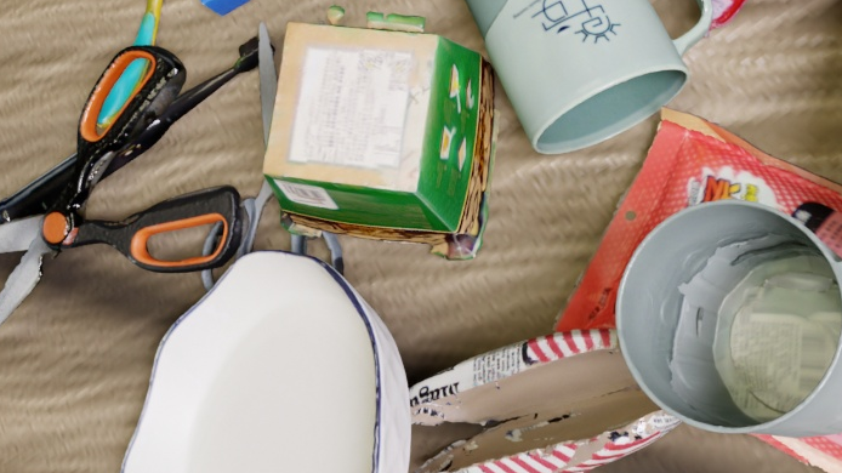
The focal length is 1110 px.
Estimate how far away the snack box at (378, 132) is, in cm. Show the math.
Opposite edges: (378, 12), (378, 240)
Real span ≈ 11.8 cm
Apparent span = 240 - 12 = 228 px
Distance = focal length × real span / apparent span = 1110 × 11.8 / 228 = 57.4 cm
